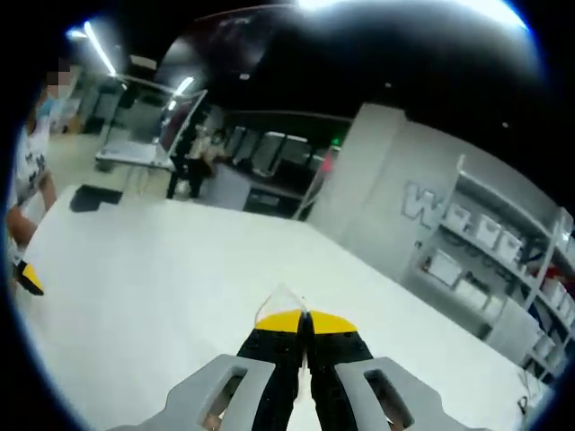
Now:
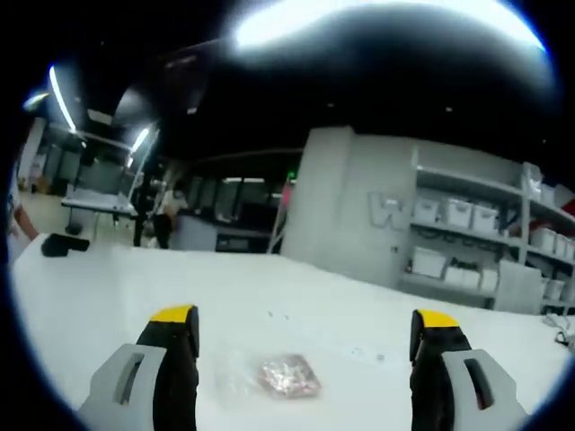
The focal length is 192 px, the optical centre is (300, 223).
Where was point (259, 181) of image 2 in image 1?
[302, 140]
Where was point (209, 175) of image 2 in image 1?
[253, 127]
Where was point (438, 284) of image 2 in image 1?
[448, 291]
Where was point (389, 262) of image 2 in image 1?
[409, 255]
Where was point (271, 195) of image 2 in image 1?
[312, 156]
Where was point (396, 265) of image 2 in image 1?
[415, 260]
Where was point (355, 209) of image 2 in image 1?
[390, 193]
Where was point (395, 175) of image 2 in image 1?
[437, 172]
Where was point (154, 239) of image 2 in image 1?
[185, 182]
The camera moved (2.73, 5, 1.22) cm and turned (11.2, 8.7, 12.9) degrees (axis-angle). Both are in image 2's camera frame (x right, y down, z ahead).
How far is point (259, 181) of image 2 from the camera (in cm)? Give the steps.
Same point in image 1: (302, 140)
Lens distortion: too large to triangulate
Depth ≈ 382.0 cm
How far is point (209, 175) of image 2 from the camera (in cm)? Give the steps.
Same point in image 1: (253, 127)
Lens distortion: too large to triangulate
Depth ≈ 451.1 cm
